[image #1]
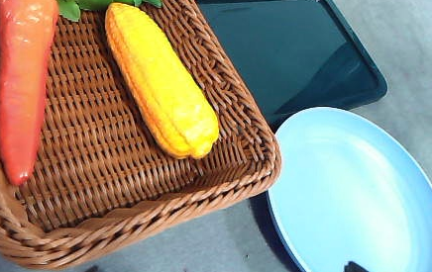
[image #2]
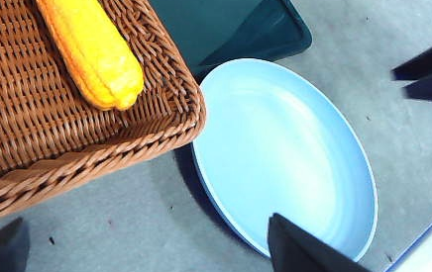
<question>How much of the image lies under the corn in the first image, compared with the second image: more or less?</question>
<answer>Less</answer>
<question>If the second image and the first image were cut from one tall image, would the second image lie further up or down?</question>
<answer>Down</answer>
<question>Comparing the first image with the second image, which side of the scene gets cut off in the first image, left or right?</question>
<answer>Right</answer>
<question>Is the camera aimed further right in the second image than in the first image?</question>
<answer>Yes</answer>
